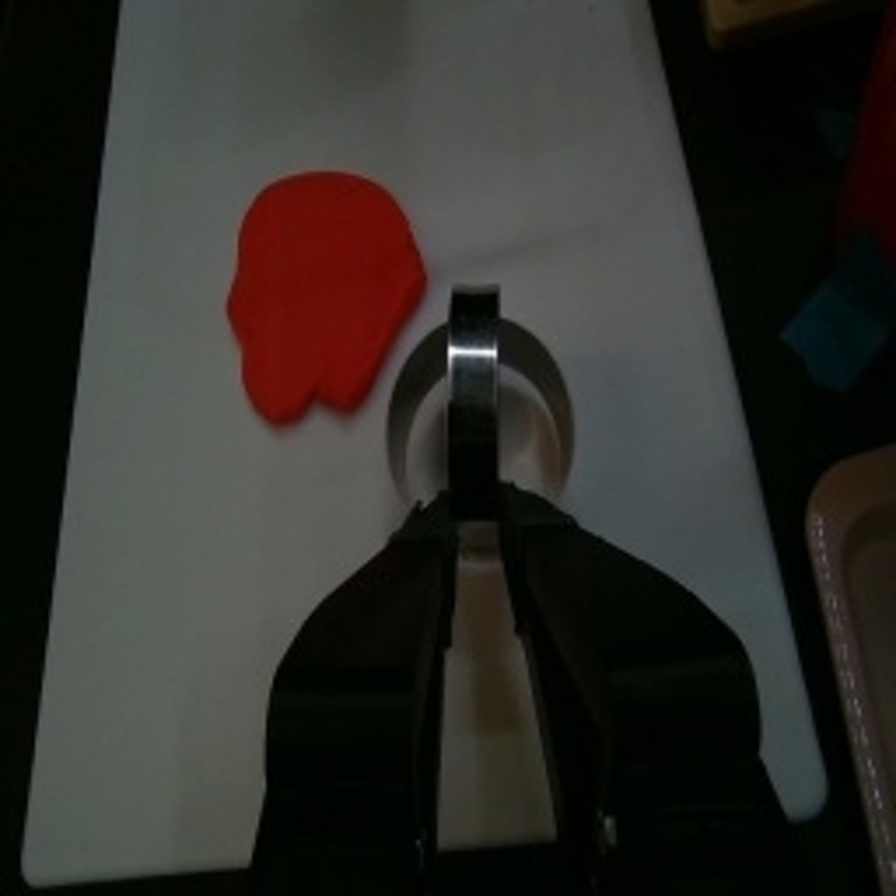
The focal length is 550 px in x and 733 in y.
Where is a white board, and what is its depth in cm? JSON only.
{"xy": [176, 530], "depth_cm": 22.2}
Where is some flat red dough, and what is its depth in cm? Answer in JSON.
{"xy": [323, 299], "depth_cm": 22.0}
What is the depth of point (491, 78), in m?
0.25
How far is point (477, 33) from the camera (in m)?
0.26
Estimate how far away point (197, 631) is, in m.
0.21
